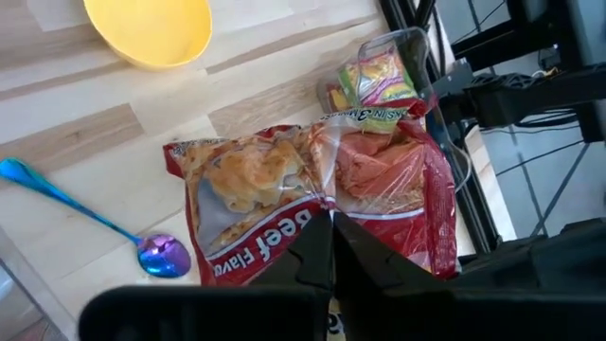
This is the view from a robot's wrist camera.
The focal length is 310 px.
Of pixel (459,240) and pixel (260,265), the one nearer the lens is pixel (260,265).
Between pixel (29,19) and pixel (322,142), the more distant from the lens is pixel (29,19).
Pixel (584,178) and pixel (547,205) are 109.9 centimetres apart.
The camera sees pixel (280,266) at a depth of 6.6 centimetres.
